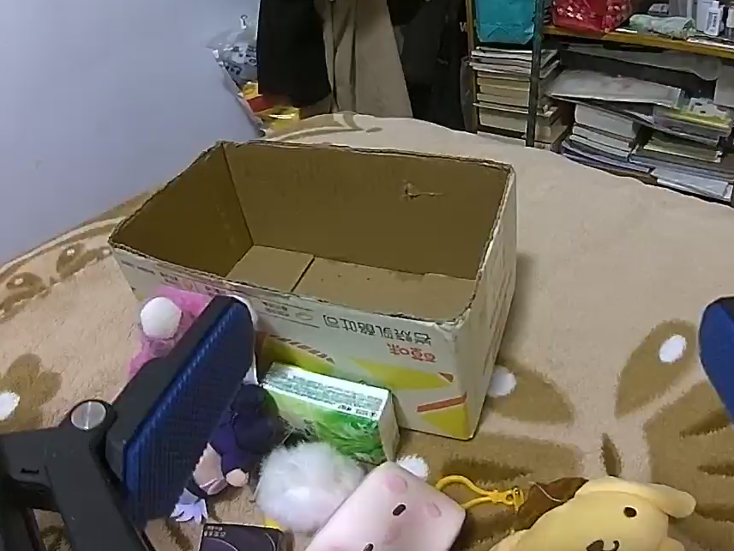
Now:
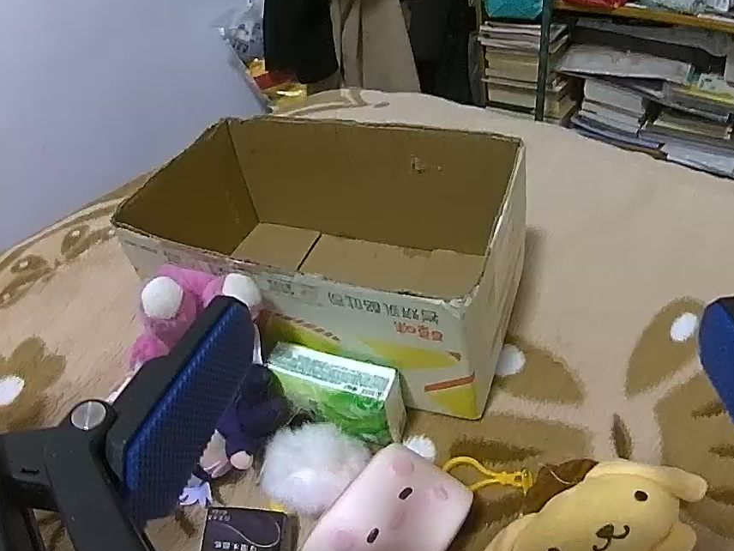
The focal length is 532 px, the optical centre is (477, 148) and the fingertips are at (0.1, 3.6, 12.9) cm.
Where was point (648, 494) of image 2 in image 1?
[636, 510]
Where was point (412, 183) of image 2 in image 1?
[404, 208]
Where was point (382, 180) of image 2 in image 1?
[375, 205]
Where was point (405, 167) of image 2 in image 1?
[397, 193]
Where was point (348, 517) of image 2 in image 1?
[342, 533]
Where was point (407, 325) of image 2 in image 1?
[401, 347]
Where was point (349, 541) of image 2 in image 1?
out of view
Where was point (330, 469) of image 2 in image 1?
[324, 487]
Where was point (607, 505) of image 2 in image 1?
[597, 521]
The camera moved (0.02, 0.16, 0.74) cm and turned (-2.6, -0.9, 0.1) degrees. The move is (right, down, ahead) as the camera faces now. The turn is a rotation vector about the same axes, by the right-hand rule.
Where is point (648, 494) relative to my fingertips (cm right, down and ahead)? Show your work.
Same point in image 1: (636, 510)
Lens distortion: too large to triangulate
Depth ~ 19.5 cm
Right of the camera ~ 7.8 cm
Down from the camera ~ 15.7 cm
Offset = (right, down, depth) - fingertips = (7.8, 15.7, 19.5) - (0.1, 3.6, 12.9) = (7.7, 12.1, 6.6) cm
Is that point where the fingertips would close? no
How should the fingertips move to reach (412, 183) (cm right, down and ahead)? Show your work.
Same point in image 1: (404, 208)
Lens distortion: small
Corrected for the turn = (404, 208) rotated by (2.6, 0.9, -0.1) degrees = (413, 184)
Parallax in x = 413 - 412 = 1 px, too small to triangulate
Depth ~ 37.9 cm
Right of the camera = (x - centre x) * depth / focal length = (412 - 477) * 37.9 / 532 = -4.6 cm
Down from the camera = (y - centre y) * depth / focal length = (183 - 148) * 37.9 / 532 = 2.5 cm
Offset = (right, down, depth) - fingertips = (-4.6, 2.5, 37.9) - (0.1, 3.6, 12.9) = (-4.7, -1.1, 25.0) cm
Is that point where the fingertips would close? no
